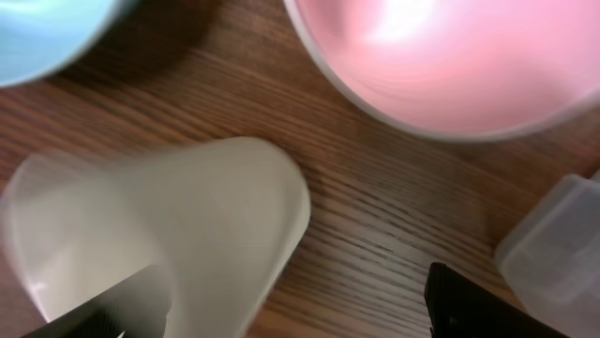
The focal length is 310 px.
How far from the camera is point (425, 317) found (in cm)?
21.6

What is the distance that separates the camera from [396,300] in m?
0.205

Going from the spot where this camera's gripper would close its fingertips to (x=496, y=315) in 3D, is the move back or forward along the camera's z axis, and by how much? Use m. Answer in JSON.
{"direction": "back", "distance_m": 0.032}

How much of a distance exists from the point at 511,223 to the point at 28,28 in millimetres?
249

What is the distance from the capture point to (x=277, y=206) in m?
0.160

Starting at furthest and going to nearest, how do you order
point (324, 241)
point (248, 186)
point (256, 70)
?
point (324, 241), point (248, 186), point (256, 70)

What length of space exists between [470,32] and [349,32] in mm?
51

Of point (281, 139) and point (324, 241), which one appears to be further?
point (324, 241)

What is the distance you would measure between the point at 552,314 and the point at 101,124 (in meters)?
0.307

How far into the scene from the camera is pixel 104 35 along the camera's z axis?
4.78 inches

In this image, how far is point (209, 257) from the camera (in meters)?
0.172

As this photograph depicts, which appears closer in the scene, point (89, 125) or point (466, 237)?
point (89, 125)

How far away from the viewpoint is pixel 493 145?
0.155 m

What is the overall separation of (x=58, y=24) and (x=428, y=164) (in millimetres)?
170

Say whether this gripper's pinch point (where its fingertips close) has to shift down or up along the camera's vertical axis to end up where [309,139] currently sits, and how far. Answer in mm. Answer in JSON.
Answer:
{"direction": "up", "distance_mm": 48}

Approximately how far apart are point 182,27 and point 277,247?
119 millimetres

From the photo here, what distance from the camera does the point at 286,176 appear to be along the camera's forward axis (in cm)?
15.4

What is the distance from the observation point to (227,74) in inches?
5.17

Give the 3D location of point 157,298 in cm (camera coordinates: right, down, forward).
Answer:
(-4.2, 3.7, 8.8)

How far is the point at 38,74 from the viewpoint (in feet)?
0.272

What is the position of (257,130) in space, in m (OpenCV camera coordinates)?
(-0.021, -0.019, 0.144)

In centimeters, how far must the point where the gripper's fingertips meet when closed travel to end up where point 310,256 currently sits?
8.9

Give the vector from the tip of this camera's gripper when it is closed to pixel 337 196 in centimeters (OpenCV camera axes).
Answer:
(2.0, -1.9, 6.8)

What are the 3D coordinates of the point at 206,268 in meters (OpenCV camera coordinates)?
(-0.054, 0.056, 0.175)

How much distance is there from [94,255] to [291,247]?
0.354 ft

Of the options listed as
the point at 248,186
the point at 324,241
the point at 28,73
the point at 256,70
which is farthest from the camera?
the point at 324,241
